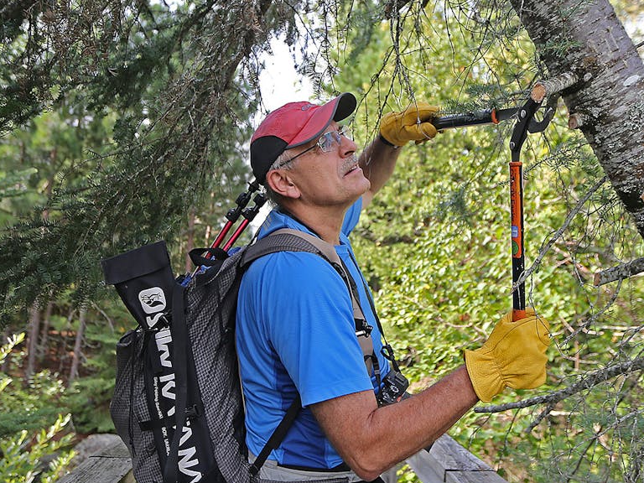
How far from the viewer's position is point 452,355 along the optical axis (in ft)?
20.9

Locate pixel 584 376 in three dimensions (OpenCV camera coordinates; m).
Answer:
(0.89, 0.46, 2.33)

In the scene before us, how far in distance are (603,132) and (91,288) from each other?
1676mm

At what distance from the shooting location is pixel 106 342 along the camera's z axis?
1171 centimetres

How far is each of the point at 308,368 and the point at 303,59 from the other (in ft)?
5.30

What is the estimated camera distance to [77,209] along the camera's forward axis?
247 cm

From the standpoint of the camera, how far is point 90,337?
11308mm

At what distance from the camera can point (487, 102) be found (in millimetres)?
2070

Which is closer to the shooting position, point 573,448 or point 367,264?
point 573,448

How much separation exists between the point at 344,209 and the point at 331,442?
0.64 m

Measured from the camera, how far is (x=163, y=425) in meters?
1.50

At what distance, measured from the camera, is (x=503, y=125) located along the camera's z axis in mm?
2298

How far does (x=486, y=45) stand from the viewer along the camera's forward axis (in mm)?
2164

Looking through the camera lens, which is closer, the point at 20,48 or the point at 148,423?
the point at 148,423

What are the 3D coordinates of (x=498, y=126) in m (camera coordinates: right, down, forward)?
(0.60, -0.39, 2.32)

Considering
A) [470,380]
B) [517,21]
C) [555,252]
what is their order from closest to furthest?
1. [470,380]
2. [517,21]
3. [555,252]

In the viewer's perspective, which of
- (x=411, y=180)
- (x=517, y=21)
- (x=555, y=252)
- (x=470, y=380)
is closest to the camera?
(x=470, y=380)

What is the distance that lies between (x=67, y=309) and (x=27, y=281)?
1103 cm

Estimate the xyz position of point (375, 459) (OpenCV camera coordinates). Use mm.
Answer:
(109, 440, 1397)

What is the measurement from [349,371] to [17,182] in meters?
5.11

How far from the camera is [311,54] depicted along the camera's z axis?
2680mm

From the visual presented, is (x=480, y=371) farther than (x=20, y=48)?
No

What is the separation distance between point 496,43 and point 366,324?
1527 mm
